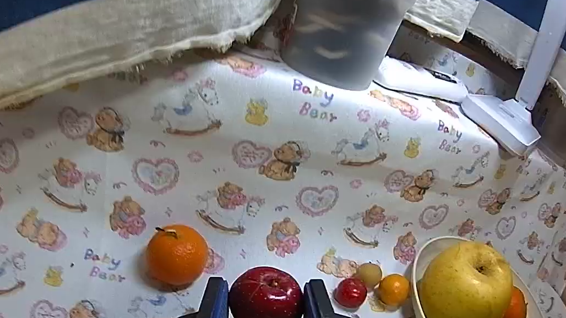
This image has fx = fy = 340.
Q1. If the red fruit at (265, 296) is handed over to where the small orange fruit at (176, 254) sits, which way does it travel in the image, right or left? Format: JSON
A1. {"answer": "left"}

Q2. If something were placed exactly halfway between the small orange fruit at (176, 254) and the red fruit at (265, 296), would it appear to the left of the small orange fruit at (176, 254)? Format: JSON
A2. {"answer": "no"}

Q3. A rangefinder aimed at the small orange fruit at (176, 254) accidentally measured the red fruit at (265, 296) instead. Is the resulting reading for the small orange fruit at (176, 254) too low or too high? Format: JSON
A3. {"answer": "too low"}

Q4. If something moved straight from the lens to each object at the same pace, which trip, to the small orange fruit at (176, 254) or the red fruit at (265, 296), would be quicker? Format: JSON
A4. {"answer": "the red fruit"}

